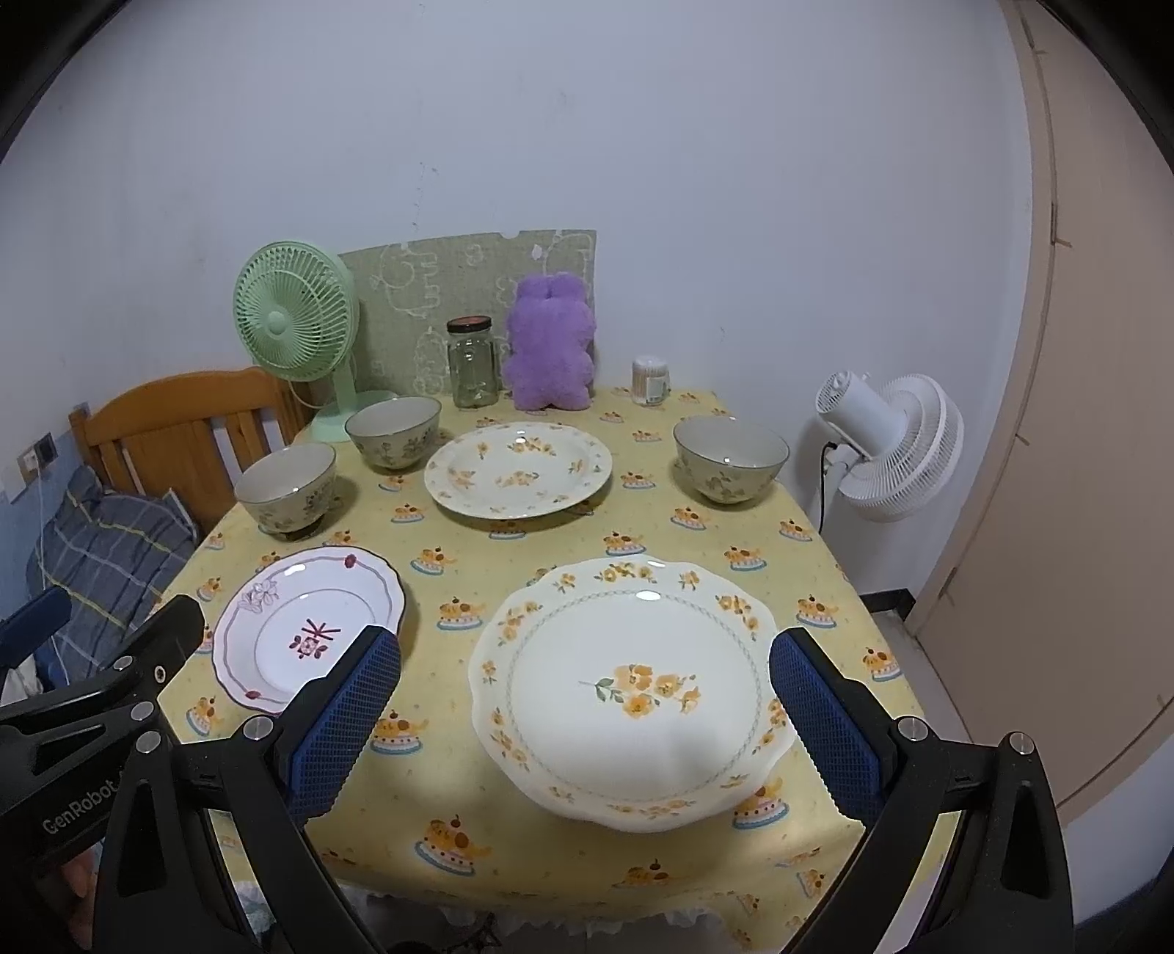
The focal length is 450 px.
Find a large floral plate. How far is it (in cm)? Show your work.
Pixel: (499, 472)
Opposite edges: (425, 470), (610, 470)
Span in the image = 610 − 425 = 185 px
Real span ≈ 20.2 cm
Depth = focal length × real span ÷ span in the image = 450 × 20.2 ÷ 185 = 49.1 cm
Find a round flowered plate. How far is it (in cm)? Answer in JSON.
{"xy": [295, 617], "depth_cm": 32.4}
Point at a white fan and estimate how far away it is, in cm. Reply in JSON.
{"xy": [899, 455], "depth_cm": 61.7}
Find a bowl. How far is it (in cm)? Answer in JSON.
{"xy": [748, 455], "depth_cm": 48.9}
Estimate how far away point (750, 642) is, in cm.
29.7
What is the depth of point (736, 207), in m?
0.612
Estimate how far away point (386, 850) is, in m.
0.185
